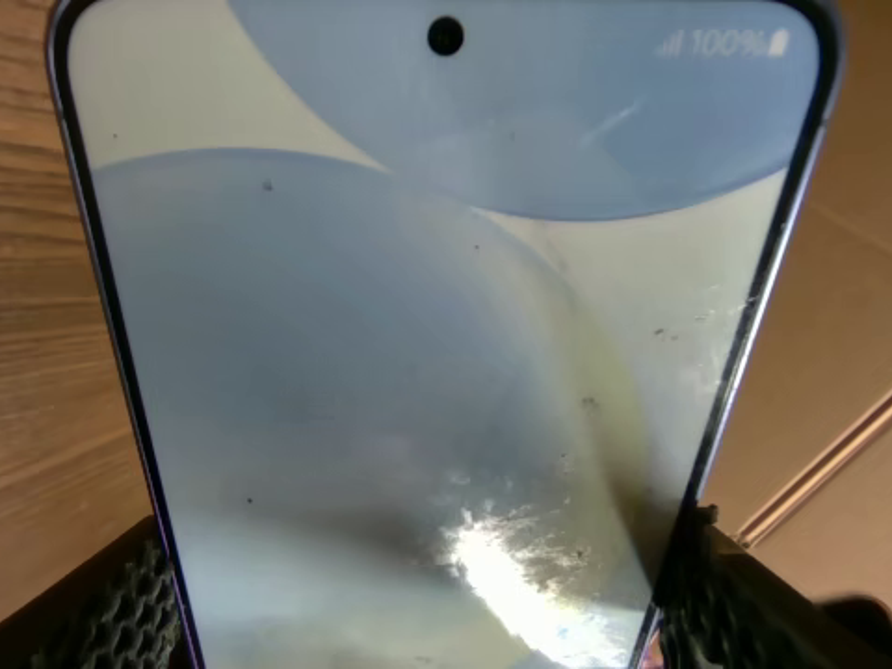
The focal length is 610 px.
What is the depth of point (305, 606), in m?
0.092
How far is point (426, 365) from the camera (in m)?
0.073
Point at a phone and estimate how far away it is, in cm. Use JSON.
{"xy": [439, 203], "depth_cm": 6.3}
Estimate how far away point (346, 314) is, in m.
0.070
